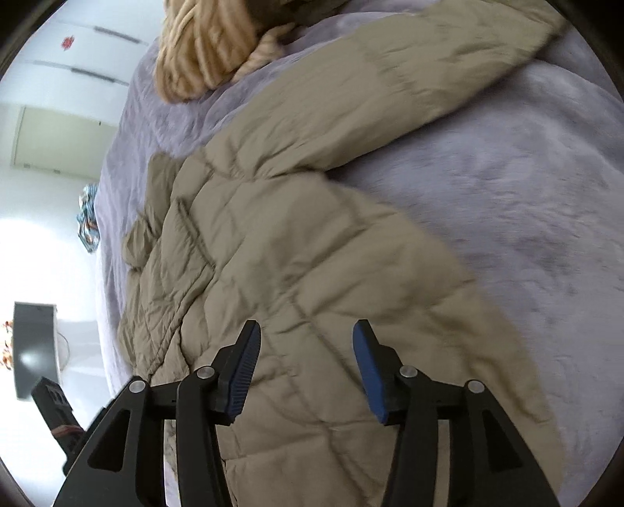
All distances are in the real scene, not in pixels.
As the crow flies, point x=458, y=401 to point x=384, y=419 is 26 millimetres.
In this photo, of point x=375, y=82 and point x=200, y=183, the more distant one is point x=200, y=183.
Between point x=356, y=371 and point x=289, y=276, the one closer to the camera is point x=356, y=371.
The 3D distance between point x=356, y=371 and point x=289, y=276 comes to 81 millimetres.
